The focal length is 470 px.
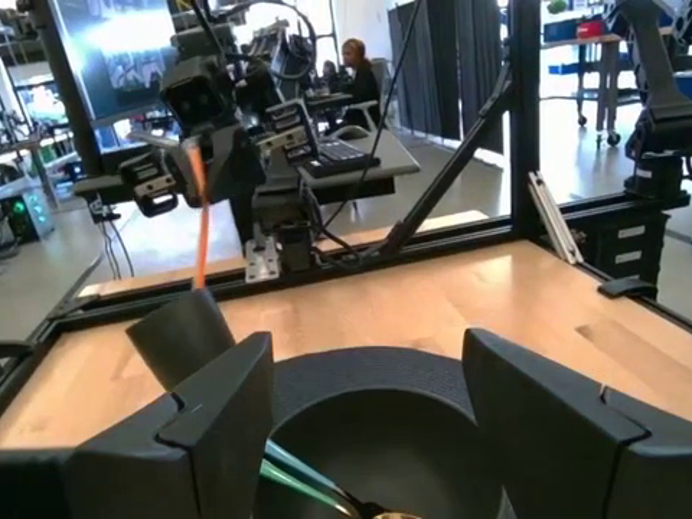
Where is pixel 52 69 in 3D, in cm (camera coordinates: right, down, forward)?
(-59.4, -38.3, 90.7)

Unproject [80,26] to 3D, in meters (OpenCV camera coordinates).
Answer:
(-0.556, -0.486, 0.940)

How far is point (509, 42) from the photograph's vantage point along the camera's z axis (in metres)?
0.646

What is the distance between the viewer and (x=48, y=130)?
4.524 meters

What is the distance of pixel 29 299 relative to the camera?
3101 mm

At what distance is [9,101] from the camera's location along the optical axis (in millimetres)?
4515

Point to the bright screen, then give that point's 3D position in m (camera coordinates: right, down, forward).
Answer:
(123,65), at (-0.534, -0.464, 1.085)

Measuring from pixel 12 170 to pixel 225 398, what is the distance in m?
5.357

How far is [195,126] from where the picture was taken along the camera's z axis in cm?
41.7

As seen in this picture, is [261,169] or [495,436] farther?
[261,169]

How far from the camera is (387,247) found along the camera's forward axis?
0.714m

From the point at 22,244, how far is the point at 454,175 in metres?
4.962

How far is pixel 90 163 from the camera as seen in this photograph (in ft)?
3.353

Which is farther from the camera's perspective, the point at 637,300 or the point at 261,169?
the point at 637,300

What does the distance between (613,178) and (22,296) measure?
426.6 cm

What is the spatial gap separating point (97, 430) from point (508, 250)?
590mm

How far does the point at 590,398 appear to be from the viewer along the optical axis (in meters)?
0.071

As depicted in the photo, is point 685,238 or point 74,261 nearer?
point 685,238
